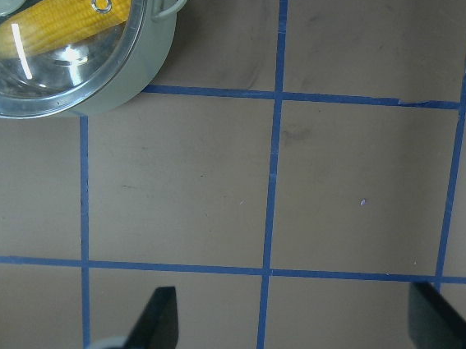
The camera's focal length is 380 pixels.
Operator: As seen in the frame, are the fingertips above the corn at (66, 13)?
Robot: no
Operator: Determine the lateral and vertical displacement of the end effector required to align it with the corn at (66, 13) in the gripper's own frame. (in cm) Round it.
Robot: left: 20, then up: 17
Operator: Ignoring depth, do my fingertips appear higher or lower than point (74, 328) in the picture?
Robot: higher
